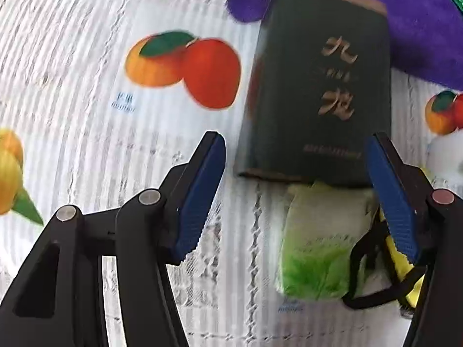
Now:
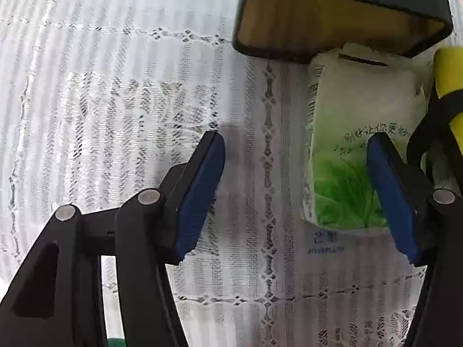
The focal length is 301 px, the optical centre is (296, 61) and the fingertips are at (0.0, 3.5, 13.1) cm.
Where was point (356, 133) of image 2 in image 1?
[317, 239]
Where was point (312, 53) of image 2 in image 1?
[290, 181]
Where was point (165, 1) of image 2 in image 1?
[181, 130]
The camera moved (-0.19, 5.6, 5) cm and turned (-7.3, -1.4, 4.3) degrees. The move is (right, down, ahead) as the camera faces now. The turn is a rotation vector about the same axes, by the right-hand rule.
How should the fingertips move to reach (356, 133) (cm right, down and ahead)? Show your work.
Match in image 1: (317, 239)
Lens distortion: too large to triangulate
Estimated depth ≈ 11.6 cm
Right of the camera ≈ 2.4 cm
Down from the camera ≈ 2.9 cm
From the fingertips = (right, down, depth) - fingertips = (2.4, 2.9, 11.6) - (0.0, 3.5, 13.1) = (2.4, -0.6, -1.5) cm
Between the fingers? maybe
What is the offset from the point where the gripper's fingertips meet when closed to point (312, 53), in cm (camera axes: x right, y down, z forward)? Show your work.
Match in image 1: (290, 181)
Lens distortion: too large to triangulate
Estimated depth ≈ 13.6 cm
Right of the camera = (x - centre x) × depth / focal length = (312 - 296) × 13.6 / 301 = 0.7 cm
Down from the camera = (y - centre y) × depth / focal length = (53 - 61) × 13.6 / 301 = -0.4 cm
From the fingertips = (right, down, depth) - fingertips = (0.7, -0.4, 13.6) - (0.0, 3.5, 13.1) = (0.7, -3.9, 0.5) cm
Between the fingers? no
